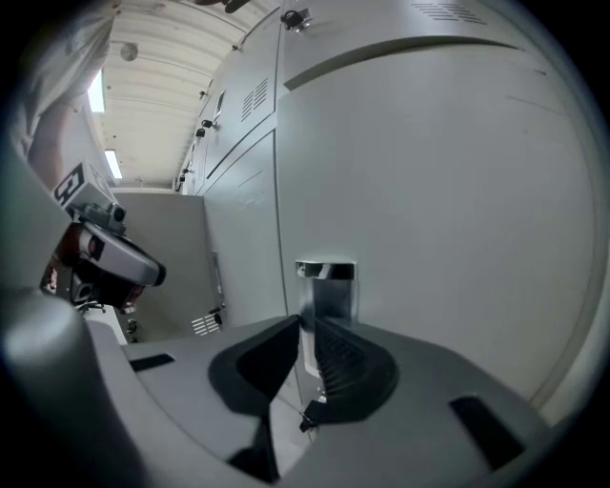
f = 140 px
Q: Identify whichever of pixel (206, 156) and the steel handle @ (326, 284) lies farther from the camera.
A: Pixel (206, 156).
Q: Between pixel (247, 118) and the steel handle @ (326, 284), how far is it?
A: Approximately 10.5 in.
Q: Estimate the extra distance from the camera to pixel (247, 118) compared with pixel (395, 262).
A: Approximately 3.5 in.
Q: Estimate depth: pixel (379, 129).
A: Approximately 3.1 in.
